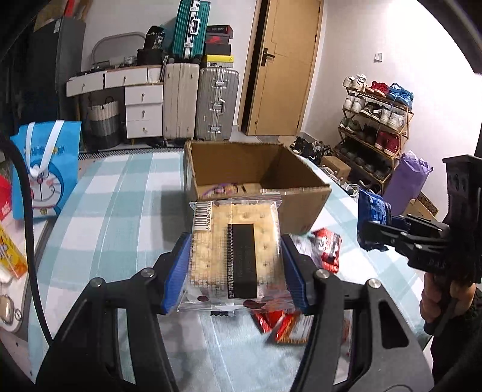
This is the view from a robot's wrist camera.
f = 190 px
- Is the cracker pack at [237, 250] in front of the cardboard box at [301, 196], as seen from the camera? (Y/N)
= Y
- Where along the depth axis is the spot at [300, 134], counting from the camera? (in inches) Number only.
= 116
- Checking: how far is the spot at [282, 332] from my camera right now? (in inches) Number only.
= 7
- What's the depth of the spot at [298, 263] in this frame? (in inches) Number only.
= 3
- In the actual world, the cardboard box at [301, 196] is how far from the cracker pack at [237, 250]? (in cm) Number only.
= 17
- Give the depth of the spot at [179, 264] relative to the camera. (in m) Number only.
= 0.09
